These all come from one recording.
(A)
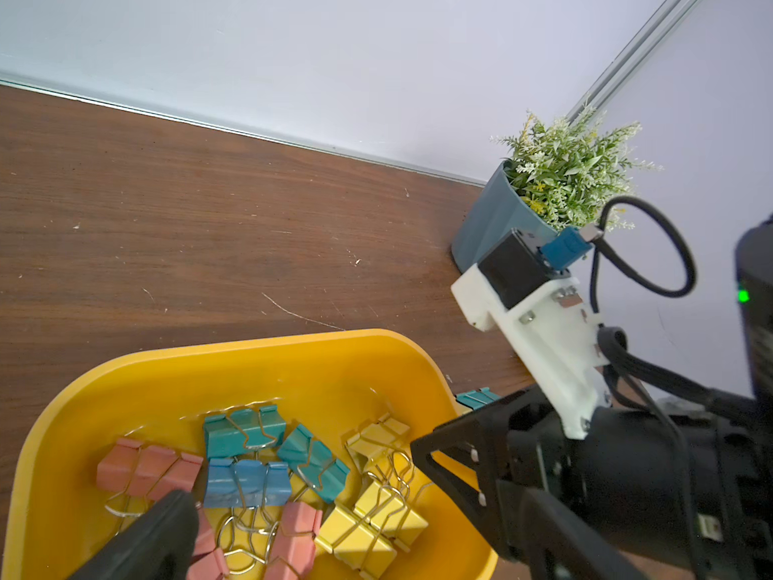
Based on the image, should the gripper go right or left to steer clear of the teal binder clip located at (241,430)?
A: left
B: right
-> B
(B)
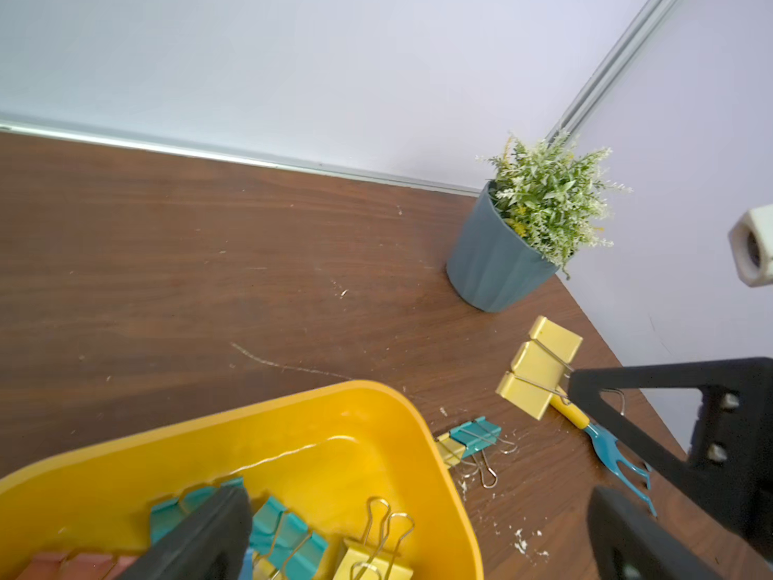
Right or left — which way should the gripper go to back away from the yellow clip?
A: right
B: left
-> B
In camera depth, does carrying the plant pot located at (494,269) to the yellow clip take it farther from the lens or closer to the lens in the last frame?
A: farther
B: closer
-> B
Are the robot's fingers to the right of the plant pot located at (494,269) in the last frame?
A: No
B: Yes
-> A
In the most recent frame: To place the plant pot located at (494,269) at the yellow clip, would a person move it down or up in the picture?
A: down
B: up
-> A
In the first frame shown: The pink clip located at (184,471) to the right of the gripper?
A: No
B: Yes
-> A
